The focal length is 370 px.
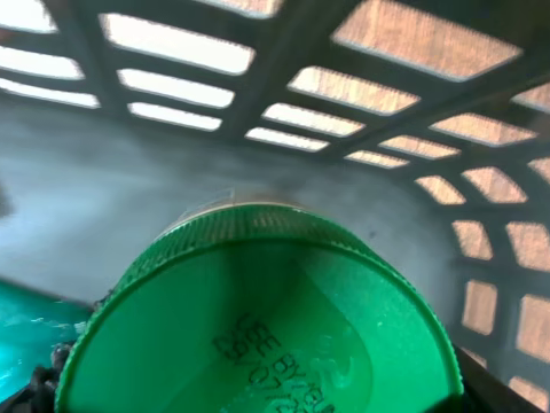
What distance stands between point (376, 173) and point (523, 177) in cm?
4.9

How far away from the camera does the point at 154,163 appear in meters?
0.14

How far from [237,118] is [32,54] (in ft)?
0.17

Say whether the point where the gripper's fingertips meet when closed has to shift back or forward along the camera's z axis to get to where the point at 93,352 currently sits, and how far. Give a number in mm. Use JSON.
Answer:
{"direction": "back", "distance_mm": 41}

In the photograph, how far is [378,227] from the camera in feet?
0.50

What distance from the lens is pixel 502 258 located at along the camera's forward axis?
5.24 inches

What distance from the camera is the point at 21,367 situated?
116mm

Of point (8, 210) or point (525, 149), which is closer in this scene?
point (525, 149)

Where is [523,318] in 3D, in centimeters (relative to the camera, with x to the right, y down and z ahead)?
(8.5, 3.8, 12.7)

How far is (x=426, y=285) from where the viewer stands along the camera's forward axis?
0.512 ft

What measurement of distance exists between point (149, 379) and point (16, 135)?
110 mm

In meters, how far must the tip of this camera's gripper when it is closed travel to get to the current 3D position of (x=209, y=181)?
0.07

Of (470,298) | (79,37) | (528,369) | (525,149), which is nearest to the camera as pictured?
(79,37)

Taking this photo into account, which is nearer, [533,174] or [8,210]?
[533,174]

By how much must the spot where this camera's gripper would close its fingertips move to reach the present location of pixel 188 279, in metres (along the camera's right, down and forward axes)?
(-0.011, -0.023, -0.041)

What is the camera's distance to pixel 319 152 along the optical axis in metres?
0.14

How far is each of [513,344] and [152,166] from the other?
0.14 m

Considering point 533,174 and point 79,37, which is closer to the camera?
point 79,37

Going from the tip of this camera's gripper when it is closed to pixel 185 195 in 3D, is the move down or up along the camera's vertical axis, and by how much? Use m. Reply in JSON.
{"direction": "up", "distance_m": 0.038}

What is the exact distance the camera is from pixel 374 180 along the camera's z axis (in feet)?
0.48

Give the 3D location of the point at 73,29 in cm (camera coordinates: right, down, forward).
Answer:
(-3.9, -3.4, 7.1)

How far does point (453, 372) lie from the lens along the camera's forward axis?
0.06m

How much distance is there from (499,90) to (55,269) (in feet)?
0.46

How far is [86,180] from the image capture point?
13.1 centimetres

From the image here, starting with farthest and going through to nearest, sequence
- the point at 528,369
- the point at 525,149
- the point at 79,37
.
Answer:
the point at 528,369 > the point at 525,149 > the point at 79,37

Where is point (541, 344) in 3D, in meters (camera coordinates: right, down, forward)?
(0.087, 0.045, 0.121)

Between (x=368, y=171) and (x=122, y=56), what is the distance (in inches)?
3.80
